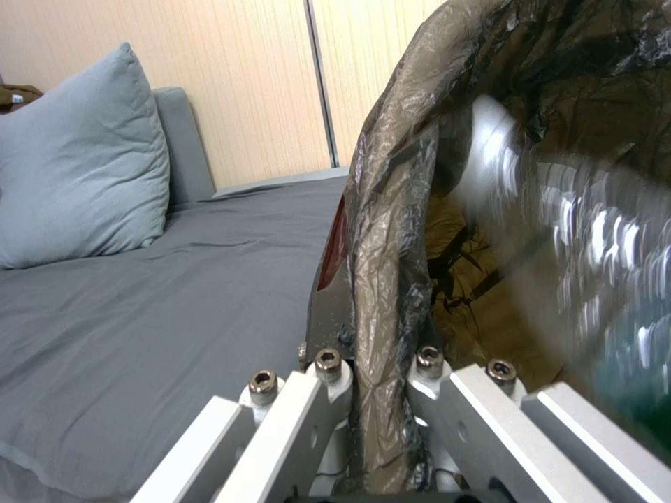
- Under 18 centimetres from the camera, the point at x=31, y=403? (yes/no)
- No.
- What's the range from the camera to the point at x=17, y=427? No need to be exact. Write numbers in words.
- Forty-three centimetres.
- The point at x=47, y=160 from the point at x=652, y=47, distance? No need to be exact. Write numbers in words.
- One hundred twenty-eight centimetres.
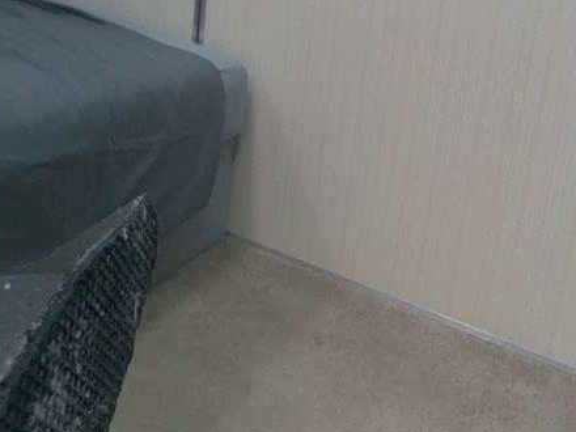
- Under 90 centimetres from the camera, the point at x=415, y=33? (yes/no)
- No.
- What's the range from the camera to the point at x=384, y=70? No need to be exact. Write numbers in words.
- One hundred twenty-one centimetres.
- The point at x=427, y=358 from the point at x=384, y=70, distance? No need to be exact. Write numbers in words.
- Forty-two centimetres.
